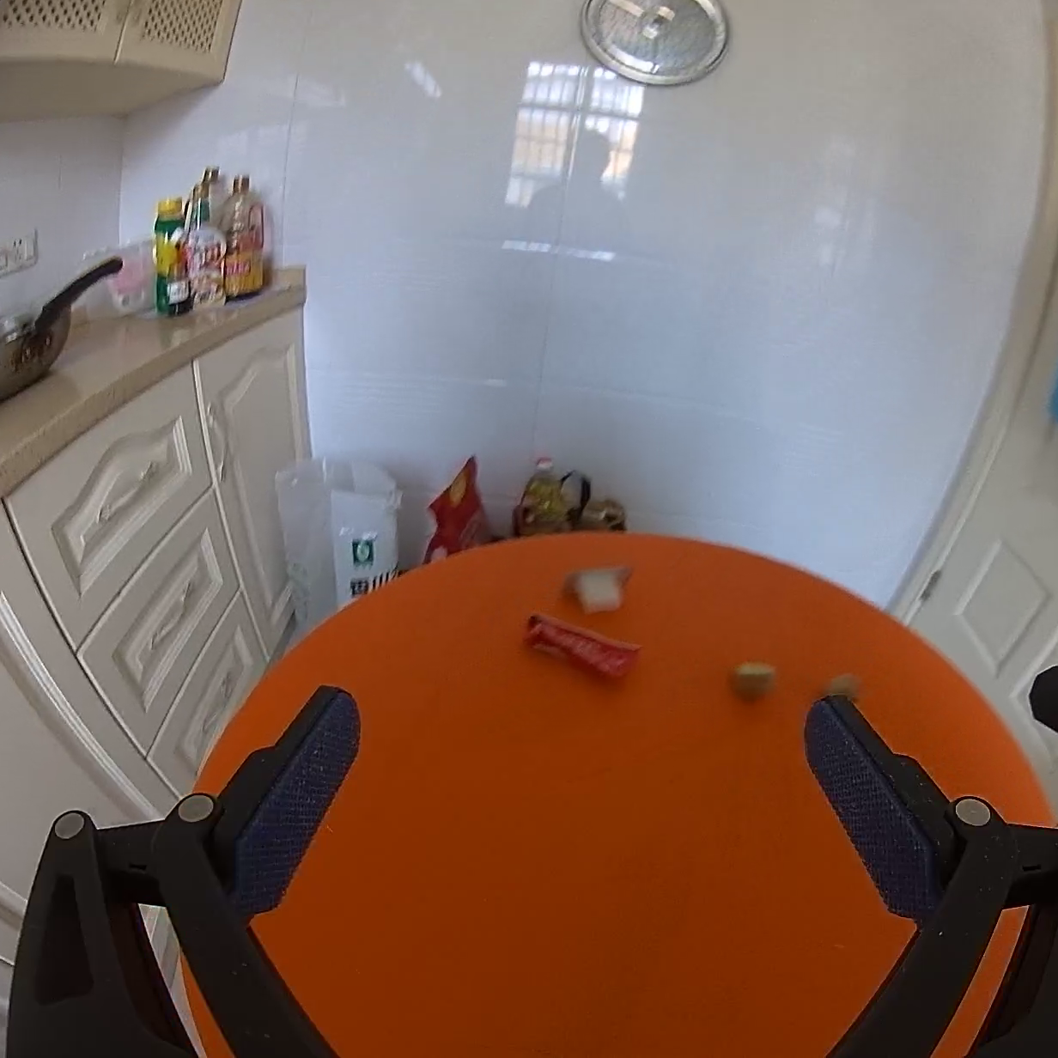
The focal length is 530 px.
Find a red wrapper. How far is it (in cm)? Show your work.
Location: (598, 653)
Endpoints: (527, 630), (633, 664)
Span in pixels = √((633 − 527)² + (664 − 630)²) = 111 px
Actual span ≈ 8.9 cm
Distance = focal length × actual span / span in pixels = 530 × 8.9 / 111 = 42.5 cm
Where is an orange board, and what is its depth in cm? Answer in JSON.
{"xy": [526, 830], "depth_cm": 28.2}
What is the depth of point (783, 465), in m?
1.352
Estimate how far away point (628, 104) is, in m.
0.896
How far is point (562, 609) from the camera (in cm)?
45.6
